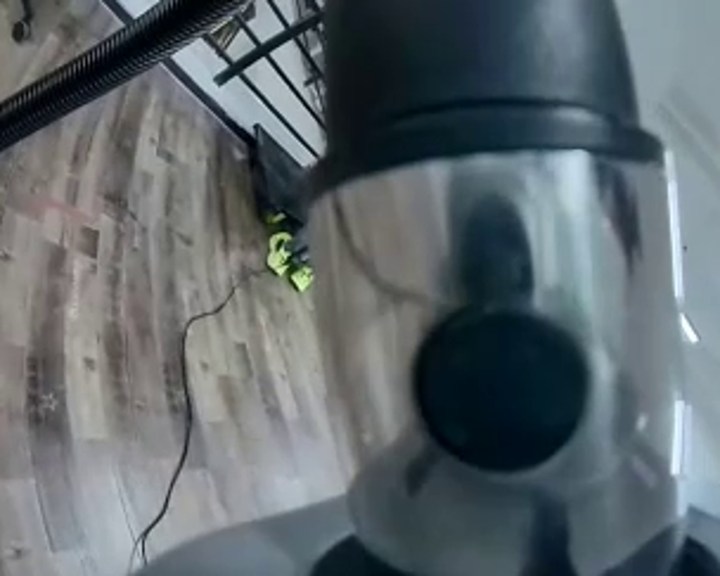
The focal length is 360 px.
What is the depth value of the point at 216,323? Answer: The point at 216,323 sits about 138.2 cm away.
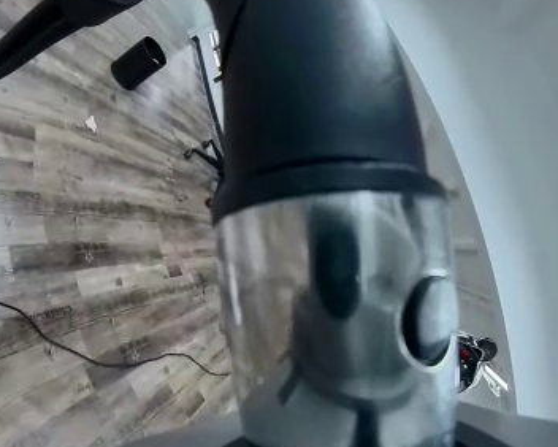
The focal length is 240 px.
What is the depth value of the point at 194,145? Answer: The point at 194,145 sits about 196.3 cm away.
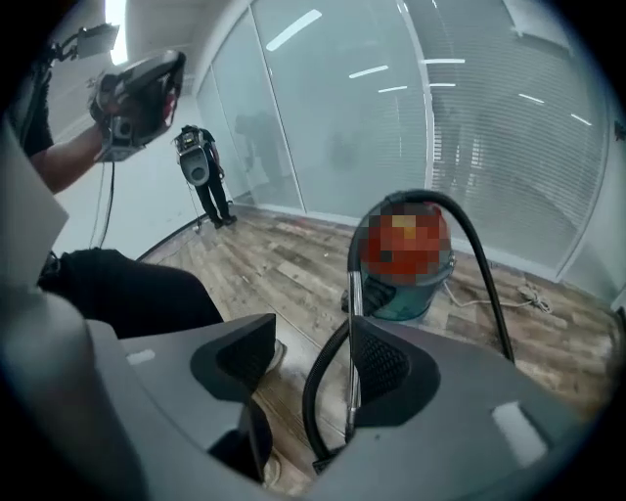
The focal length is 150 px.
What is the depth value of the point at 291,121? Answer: The point at 291,121 sits about 91.9 cm away.
